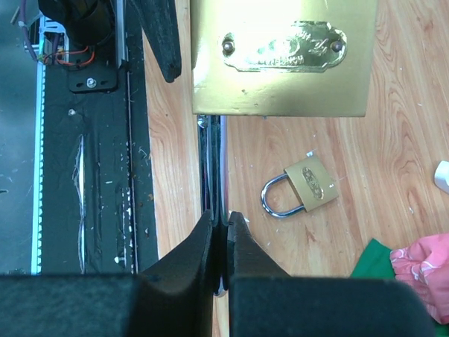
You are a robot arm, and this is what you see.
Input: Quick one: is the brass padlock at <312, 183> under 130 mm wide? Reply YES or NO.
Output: YES
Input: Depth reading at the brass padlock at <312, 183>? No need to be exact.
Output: 431 mm
